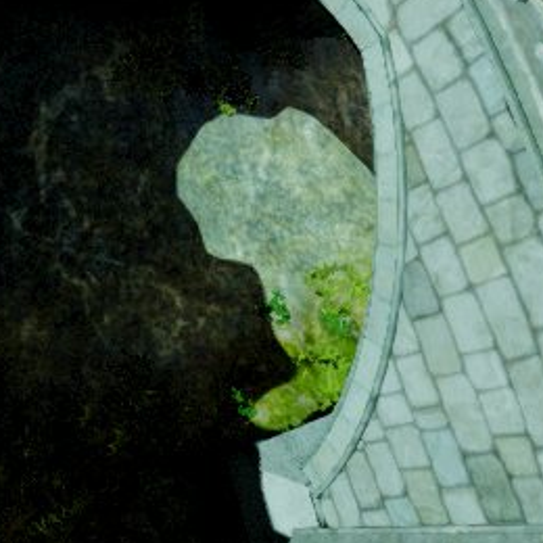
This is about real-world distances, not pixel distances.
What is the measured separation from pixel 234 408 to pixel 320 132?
602 centimetres

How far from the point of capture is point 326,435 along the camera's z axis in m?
8.39

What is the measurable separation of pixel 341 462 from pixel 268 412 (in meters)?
2.69

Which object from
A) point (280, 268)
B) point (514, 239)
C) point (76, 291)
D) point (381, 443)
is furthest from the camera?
point (280, 268)

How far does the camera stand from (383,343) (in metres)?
7.42

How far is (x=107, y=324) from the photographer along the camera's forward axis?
33.7 feet

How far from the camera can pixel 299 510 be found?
8.68m

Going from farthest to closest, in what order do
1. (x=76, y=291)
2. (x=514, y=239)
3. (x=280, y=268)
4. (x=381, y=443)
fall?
(x=280, y=268)
(x=76, y=291)
(x=381, y=443)
(x=514, y=239)

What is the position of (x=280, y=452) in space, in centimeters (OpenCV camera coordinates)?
(9, 210, 902)

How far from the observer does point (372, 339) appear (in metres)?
7.53

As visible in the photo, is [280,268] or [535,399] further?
[280,268]

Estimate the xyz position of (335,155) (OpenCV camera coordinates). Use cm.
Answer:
(130, -247, 1367)

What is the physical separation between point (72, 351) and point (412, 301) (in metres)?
5.19

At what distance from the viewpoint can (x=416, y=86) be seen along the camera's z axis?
6.41m

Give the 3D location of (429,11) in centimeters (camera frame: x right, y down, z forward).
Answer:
(152, -251, 611)

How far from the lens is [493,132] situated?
591cm

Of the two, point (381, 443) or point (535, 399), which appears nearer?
point (535, 399)

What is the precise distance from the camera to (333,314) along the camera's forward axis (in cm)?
1206

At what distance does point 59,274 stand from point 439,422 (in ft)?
19.4

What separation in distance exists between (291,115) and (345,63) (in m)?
2.64

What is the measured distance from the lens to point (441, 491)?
286 inches

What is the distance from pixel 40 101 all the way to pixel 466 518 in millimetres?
7989
